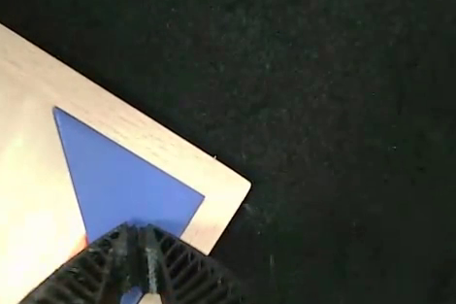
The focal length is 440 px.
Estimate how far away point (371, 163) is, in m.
0.14
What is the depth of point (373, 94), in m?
0.14
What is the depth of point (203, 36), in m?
0.13
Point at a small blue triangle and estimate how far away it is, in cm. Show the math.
Location: (118, 187)
Endpoints: (85, 225), (130, 151)
Apparent size = sqrt((130 - 85)^2 + (225 - 151)^2) = 87 px
True size ≈ 2.6 cm
Depth = focal length * true size / apparent size = 440 * 2.6 / 87 = 13.1 cm
